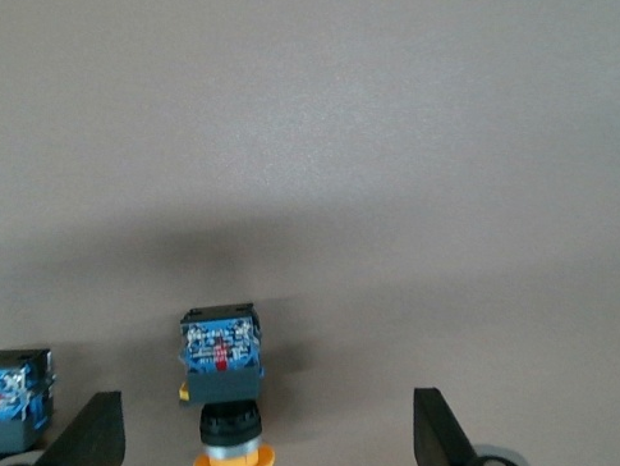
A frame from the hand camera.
- How far from the button located at (228, 402) is the point at (128, 91)?
a: 11.2 cm
b: 8.0 cm
c: 15.8 cm
- c
- How far is the point at (63, 178) from the point at (545, 273)?
a: 110.4 cm
b: 41.1 cm
c: 67.4 cm
d: 25.1 cm
- d
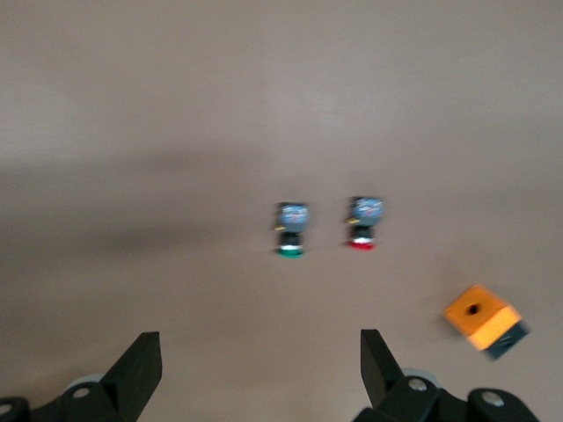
- How far from the point at (540, 388) is the red-capped button located at (363, 222)?
a: 50.6 cm
b: 87.4 cm
- a
- How far is the green-capped button located at (290, 229) from the small orange block located at (482, 317)?
a: 3.2 cm
b: 6.9 cm
c: 32.1 cm
d: 14.9 cm
- c
